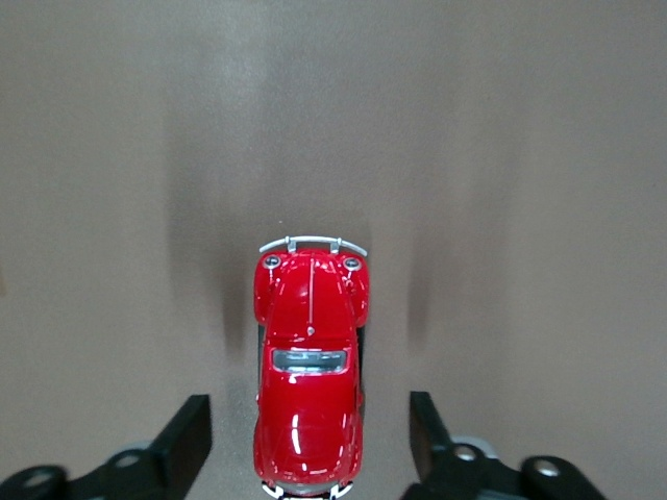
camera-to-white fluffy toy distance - no white fluffy toy visible
